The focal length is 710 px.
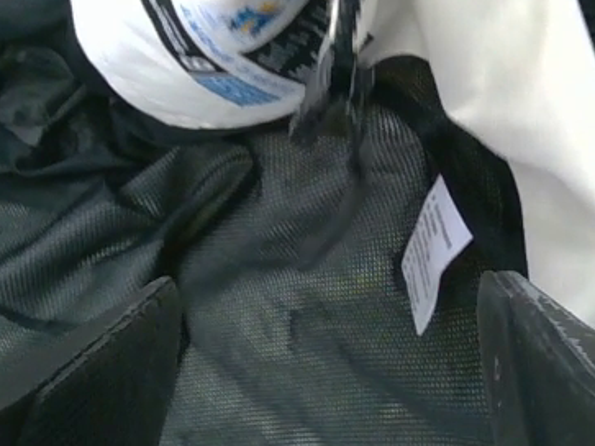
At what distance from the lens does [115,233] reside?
443 mm

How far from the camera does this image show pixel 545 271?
0.625 ft

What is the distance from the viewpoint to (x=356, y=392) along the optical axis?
41.4cm

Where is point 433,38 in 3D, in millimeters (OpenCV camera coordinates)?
(34, -46, 170)

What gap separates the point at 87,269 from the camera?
0.445m

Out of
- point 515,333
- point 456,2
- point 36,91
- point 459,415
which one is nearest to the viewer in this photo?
point 515,333

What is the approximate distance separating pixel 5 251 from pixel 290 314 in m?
0.169

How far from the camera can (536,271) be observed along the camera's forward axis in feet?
0.634

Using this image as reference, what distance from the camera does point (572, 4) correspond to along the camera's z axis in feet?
0.537

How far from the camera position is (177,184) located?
443 mm

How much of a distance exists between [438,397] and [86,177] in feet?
0.824

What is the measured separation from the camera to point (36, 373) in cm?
9.8

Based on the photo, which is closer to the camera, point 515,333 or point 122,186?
point 515,333

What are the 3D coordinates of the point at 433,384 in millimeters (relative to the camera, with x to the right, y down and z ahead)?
(79, 92, 407)

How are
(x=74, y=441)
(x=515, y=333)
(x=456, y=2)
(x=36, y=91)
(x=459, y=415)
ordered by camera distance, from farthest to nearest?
1. (x=36, y=91)
2. (x=459, y=415)
3. (x=456, y=2)
4. (x=515, y=333)
5. (x=74, y=441)

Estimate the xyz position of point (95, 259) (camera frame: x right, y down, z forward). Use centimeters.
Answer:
(-12.0, 2.1, 44.5)

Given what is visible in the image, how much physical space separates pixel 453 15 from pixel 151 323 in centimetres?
9.8

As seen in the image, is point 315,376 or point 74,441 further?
point 315,376

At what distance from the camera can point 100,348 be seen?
0.107 m

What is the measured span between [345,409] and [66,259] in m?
0.186

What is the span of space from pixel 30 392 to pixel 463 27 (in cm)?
12.3

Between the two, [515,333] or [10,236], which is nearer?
[515,333]

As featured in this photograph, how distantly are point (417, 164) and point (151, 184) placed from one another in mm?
163
